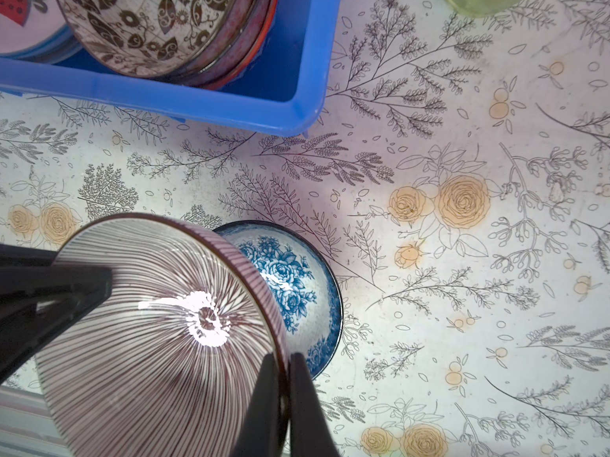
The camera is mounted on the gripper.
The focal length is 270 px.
**How much distance separates the camera from pixel [375, 182], in inches? Answer in a sentence.**
The camera is separated from pixel [375, 182] by 9 inches.

**What's the depth of pixel [152, 191] in this frame, in inches? Answer in a sentence.**
Seen from the camera, pixel [152, 191] lies at a depth of 9 inches.

**How far apart are pixel [363, 329] and pixel [508, 343] in real space, point to point, in inches? Answer in a sentence.**
The direct distance between pixel [363, 329] and pixel [508, 343] works out to 5 inches.

**Does pixel [313, 96] or pixel [577, 248] sit farther from the camera? Answer in a sentence.**
Between pixel [313, 96] and pixel [577, 248], the object deeper in the scene is pixel [577, 248].

